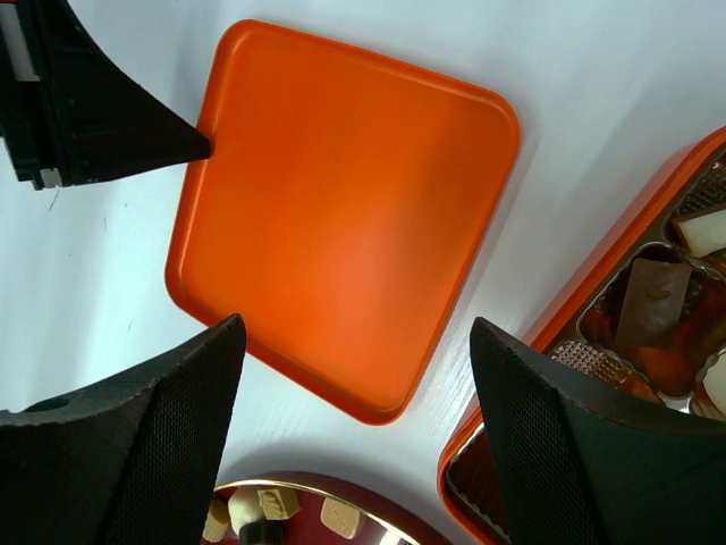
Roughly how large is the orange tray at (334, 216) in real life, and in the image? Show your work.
Real size ~ 19.1 cm
Edge pixels: (277, 370), (382, 56)
Apparent size = sqrt((382 - 277)**2 + (370 - 56)**2) = 331 px
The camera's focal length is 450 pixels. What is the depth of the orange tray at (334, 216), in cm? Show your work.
Depth = focal length * real size / apparent size = 450 * 19.1 / 331 = 26.0 cm
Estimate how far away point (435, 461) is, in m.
0.246
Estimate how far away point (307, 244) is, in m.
0.262
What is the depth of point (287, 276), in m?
0.271
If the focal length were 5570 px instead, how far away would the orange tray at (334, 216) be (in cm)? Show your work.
Depth = focal length * real size / apparent size = 5570 * 19.1 / 331 = 321.4 cm
